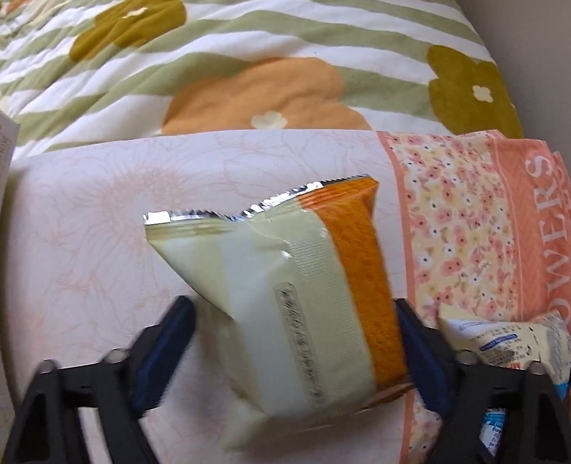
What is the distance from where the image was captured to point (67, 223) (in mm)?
125

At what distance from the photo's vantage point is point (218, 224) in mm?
87

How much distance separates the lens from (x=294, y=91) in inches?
14.24

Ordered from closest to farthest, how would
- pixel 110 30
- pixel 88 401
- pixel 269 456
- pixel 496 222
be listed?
pixel 88 401 < pixel 269 456 < pixel 496 222 < pixel 110 30

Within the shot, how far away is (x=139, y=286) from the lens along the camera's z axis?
12.5cm

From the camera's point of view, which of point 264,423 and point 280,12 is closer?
point 264,423

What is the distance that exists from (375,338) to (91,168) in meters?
0.173

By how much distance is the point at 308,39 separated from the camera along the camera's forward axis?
1.250ft

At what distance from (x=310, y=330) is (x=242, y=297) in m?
0.022

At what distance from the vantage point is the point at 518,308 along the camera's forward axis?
0.483 feet

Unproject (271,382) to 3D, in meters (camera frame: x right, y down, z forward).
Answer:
(-0.004, 0.044, 0.072)

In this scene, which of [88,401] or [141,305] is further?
[141,305]

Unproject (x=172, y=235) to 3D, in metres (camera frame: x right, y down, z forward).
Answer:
(-0.037, 0.001, 0.085)

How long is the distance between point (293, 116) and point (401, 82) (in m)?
0.203

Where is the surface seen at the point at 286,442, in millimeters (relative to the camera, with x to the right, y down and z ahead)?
(0, 111, 117)

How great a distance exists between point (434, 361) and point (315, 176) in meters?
0.110

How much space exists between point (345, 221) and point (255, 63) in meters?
0.370

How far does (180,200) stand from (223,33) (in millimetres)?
372

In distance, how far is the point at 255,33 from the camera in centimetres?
36.0

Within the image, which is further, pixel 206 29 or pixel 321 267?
pixel 206 29

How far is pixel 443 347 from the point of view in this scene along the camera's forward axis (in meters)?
0.072

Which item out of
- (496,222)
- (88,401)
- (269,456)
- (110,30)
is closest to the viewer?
(88,401)

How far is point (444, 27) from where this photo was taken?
43.9cm
